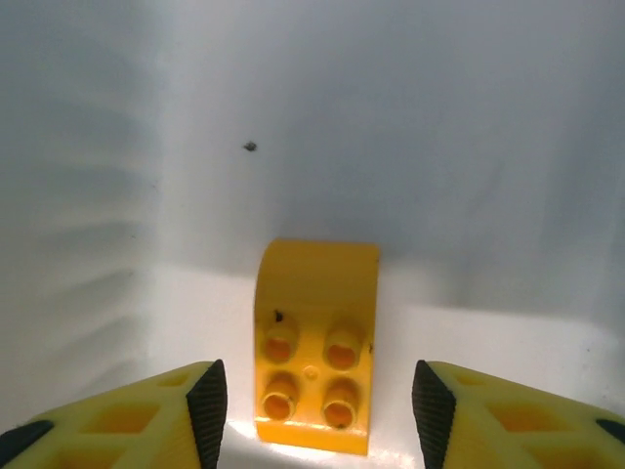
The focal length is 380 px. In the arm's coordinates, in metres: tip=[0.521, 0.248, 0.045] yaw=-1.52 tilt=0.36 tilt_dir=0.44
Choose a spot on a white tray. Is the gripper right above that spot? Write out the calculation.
White tray: pixel (410, 116)
Going straight down, the gripper lands at: (322, 370)
Offset right in the picture ≈ 0.022 m
Offset up in the picture ≈ 0.065 m
Picture right, in the arm's axes = (cos(yaw), sin(yaw)) = (cos(-1.52), sin(-1.52)) = (0.051, -0.999)
Picture up, in the arm's axes = (-sin(yaw), cos(yaw)) = (0.999, 0.051)
Move = offset right × picture right + offset up × picture up = 0.022 × (0.051, -0.999) + 0.065 × (0.999, 0.051) = (0.066, -0.019) m
Goal = tip + move = (0.521, 0.248) + (0.066, -0.019) = (0.587, 0.229) m
Distance to move = √(0.066² + (-0.019)²) = 0.069 m
Lined up (within 0.02 m)? 0.069 ≥ 0.02, so no
